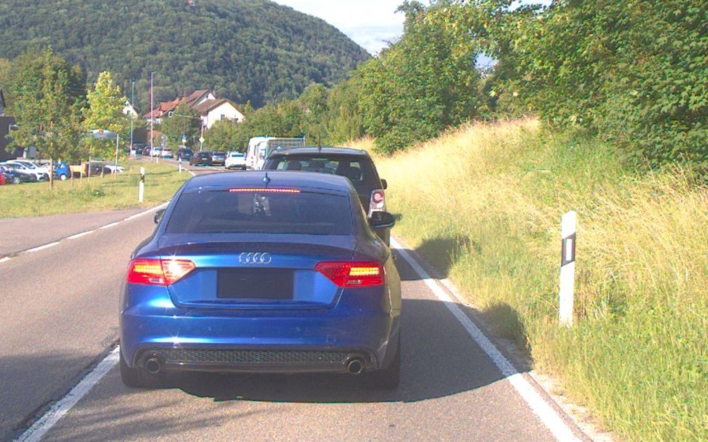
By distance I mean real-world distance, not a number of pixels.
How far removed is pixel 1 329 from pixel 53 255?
23.2ft

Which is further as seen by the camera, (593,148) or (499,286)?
(593,148)

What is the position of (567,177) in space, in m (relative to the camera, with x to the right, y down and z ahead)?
(4.50, -0.88, 23.21)

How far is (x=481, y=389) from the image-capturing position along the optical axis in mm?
7317

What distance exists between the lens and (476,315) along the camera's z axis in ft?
35.5

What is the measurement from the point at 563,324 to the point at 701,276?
1.71 metres

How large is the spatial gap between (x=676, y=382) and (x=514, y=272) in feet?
21.6

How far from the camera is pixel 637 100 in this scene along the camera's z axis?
68.2ft

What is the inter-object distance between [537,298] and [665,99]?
345 inches

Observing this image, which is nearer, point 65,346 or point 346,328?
point 346,328

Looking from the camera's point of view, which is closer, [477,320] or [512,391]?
[512,391]

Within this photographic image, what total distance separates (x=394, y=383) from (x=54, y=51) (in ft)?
176

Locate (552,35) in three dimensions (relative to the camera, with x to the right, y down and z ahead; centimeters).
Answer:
(427, -380, 2350)

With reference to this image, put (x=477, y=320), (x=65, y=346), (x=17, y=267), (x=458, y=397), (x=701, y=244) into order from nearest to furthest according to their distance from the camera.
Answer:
(x=458, y=397) < (x=65, y=346) < (x=477, y=320) < (x=701, y=244) < (x=17, y=267)

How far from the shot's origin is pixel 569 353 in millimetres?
8173

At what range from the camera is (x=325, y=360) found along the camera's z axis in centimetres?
649

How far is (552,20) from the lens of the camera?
23279 millimetres

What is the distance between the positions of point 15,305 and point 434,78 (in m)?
45.7

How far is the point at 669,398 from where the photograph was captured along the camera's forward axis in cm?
647

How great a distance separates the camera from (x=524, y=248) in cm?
1638

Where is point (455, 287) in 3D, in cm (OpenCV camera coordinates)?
(123, 76, 1344)

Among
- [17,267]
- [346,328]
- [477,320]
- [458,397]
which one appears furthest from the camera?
[17,267]

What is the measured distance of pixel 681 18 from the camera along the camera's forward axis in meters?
18.6
